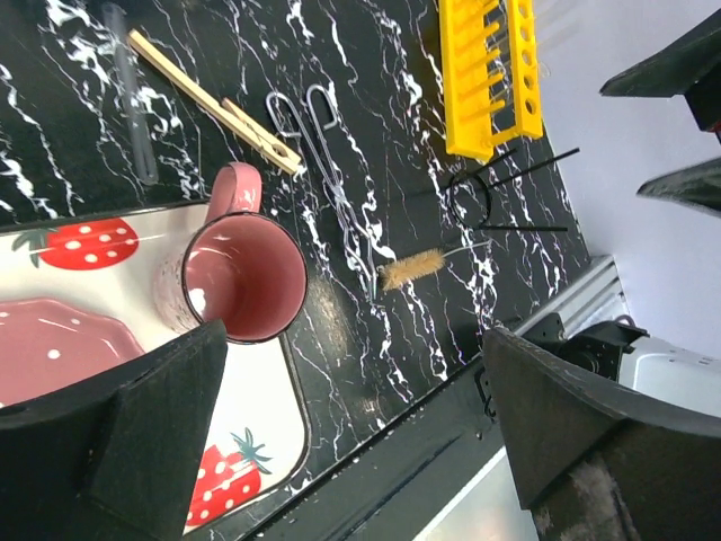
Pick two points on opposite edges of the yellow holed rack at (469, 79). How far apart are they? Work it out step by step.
True size ≈ 11.6 cm
Edge pixels: (444, 81), (537, 76)
Size in pixels = sqrt((537 - 444)^2 + (81 - 76)^2) = 93 px
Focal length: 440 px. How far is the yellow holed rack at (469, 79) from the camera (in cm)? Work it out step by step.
Depth = focal length * true size / size in pixels = 440 * 11.6 / 93 = 54.9 cm
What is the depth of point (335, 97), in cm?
48.6
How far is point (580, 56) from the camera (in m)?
0.680
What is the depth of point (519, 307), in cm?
62.8
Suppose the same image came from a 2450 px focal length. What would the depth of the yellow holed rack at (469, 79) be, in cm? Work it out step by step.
Depth = focal length * true size / size in pixels = 2450 * 11.6 / 93 = 305.6 cm
